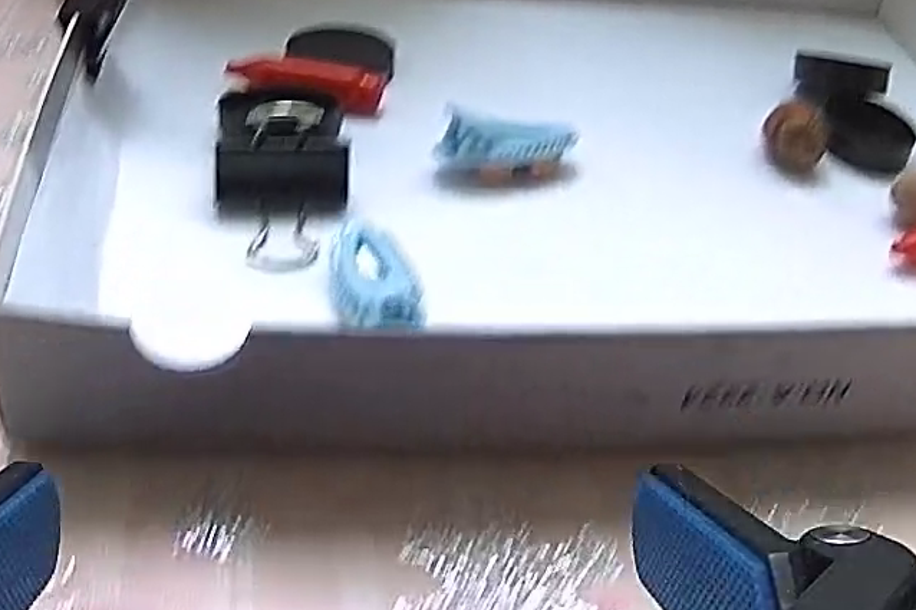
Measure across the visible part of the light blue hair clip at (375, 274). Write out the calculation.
Real size ≈ 1.9 cm
Opposite edges: (328, 274), (417, 274)
Size in pixels = 417 - 328 = 89 px
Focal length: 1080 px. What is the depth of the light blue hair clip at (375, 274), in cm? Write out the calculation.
Distance from the camera = focal length * real size / size in pixels = 1080 * 1.9 / 89 = 23.1 cm
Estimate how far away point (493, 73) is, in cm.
33.7
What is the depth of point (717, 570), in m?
0.106
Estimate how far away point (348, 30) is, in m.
0.335
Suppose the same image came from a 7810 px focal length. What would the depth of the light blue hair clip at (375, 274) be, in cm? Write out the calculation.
Distance from the camera = focal length * real size / size in pixels = 7810 * 1.9 / 89 = 166.7 cm
